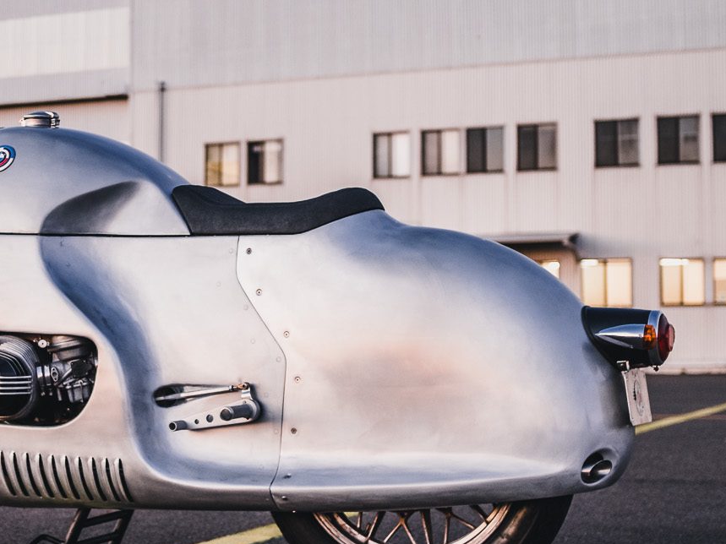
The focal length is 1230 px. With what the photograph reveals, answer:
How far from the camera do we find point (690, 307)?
28.0m

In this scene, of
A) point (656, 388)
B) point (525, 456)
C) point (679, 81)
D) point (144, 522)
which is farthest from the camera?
point (679, 81)

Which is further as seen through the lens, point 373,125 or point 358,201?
point 373,125

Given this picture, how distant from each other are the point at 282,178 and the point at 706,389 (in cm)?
1329

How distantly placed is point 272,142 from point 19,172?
85.6ft

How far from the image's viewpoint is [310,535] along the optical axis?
3461 mm

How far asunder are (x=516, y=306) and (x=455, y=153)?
84.3ft

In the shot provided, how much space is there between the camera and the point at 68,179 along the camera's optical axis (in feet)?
11.4

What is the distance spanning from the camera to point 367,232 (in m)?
3.42

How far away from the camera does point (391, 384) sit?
327cm

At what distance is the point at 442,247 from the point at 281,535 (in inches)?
74.6

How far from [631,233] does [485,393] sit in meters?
25.5

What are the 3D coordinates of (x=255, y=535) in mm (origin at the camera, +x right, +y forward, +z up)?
(-422, 4813, -1040)

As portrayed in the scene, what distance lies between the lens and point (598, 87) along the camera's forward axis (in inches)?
1105

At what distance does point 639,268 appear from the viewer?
28026 mm

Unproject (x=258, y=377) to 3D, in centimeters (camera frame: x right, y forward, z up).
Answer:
(-28, 332, -29)

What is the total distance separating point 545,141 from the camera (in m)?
28.4

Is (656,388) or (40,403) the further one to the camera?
(656,388)

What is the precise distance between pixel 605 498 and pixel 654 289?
2250 centimetres

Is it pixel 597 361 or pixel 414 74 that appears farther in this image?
pixel 414 74

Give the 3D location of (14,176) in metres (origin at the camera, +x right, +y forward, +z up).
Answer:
(-1.01, 3.48, 0.28)

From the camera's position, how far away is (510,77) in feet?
93.1

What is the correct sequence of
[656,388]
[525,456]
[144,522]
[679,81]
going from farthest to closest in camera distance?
[679,81]
[656,388]
[144,522]
[525,456]
